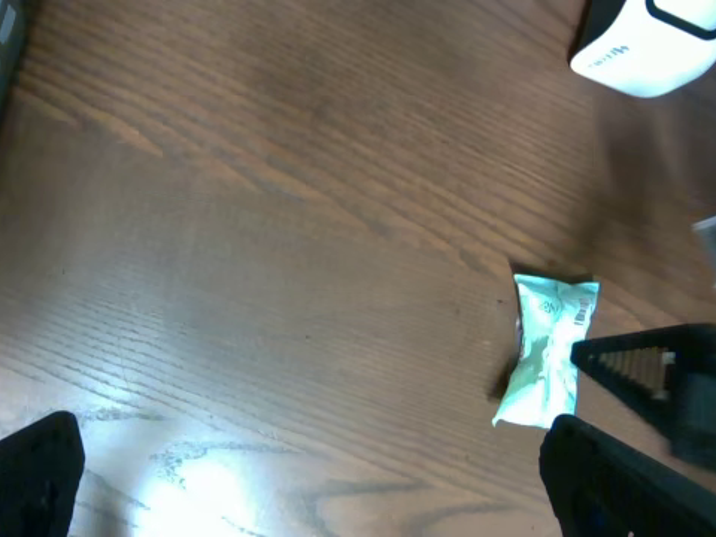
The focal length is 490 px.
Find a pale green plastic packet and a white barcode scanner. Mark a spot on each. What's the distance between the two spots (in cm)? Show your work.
Pale green plastic packet: pixel (560, 305), depth ≈ 40.8 cm
White barcode scanner: pixel (652, 42), depth ≈ 35.1 cm
Gap in the image plane ≈ 20.0 cm
Depth gap = 40.8 - 35.1 = 5.7 cm
Distance = sqrt(gap in the image plane^2 + depth gap^2) = sqrt(20.0^2 + 5.7^2) = 20.8 cm
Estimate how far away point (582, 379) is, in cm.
42.6
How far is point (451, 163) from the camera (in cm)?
39.0
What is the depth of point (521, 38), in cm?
39.4
